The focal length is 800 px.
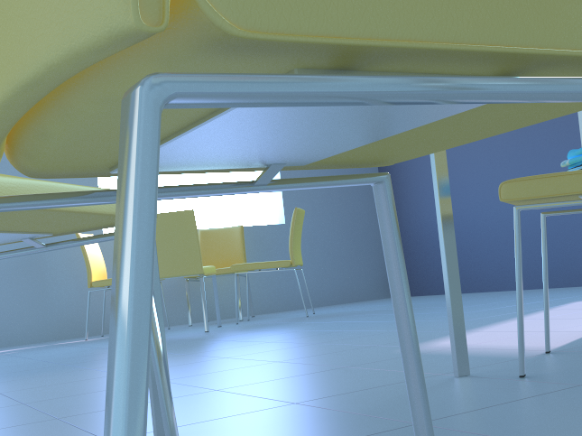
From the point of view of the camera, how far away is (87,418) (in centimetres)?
163

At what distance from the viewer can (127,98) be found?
0.32 metres

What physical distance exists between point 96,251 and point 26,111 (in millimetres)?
5159

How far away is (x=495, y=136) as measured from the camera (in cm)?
573

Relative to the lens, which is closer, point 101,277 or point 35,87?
point 35,87

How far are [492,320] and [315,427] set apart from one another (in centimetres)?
197

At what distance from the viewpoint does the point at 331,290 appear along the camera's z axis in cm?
671

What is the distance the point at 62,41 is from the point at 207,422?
1.14 meters

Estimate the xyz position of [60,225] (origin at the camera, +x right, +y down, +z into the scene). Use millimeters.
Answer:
(-304, 10, 1090)

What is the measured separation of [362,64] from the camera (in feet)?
1.30

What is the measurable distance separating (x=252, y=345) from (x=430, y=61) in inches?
110

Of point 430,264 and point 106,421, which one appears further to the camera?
point 430,264

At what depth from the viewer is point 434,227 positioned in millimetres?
6407

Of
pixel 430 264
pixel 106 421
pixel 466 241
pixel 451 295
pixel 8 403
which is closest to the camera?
pixel 106 421

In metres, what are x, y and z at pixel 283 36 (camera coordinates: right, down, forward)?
(0.00, -0.08, 0.34)

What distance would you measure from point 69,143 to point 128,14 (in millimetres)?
218

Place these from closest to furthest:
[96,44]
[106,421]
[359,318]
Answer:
[106,421] → [96,44] → [359,318]

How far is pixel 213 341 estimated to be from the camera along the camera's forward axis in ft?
11.9

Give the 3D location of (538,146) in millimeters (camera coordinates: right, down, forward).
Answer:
(1681, -487, 5363)

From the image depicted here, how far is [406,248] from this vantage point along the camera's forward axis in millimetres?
6760

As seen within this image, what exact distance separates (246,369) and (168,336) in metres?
2.43

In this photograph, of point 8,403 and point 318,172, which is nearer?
point 8,403

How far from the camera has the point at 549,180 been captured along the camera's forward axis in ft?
4.83
